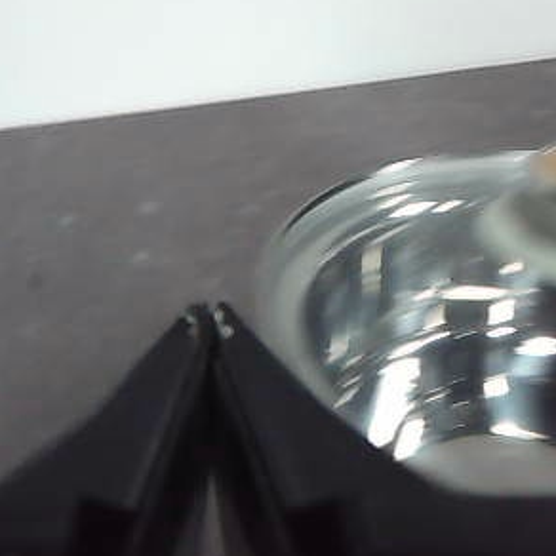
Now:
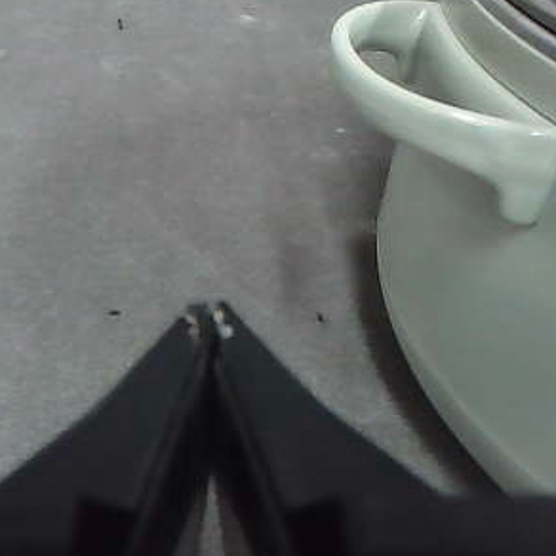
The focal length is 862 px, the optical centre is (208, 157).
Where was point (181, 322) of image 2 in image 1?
on the gripper
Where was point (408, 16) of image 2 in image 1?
hidden
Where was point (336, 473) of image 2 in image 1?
on the gripper
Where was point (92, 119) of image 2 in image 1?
[20, 388]
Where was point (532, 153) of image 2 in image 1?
hidden
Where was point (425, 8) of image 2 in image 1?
hidden
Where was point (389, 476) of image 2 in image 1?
on the gripper
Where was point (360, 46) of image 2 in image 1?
hidden
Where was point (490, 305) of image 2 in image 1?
out of view
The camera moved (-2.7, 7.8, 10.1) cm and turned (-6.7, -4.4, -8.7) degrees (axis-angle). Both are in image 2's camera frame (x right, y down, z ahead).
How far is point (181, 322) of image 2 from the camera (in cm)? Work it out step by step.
In image 1: it moves with the camera, so can't triangulate
Depth by eye ≈ 12.4 cm
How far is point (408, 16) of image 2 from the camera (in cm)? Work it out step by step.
In image 1: hidden, so can't triangulate
Depth by eye ≈ 23.7 cm
